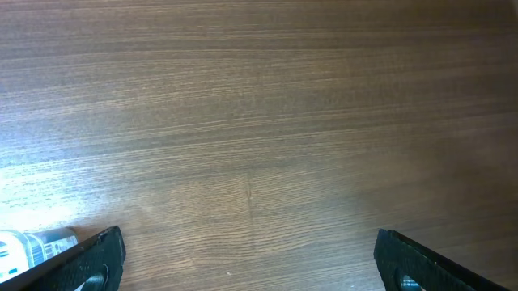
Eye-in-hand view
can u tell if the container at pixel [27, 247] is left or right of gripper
Left
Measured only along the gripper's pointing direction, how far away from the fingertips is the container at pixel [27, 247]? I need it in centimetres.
9.8 cm
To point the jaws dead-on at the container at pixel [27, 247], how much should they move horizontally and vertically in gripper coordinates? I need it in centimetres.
20.2 cm to the left, 10.7 cm down
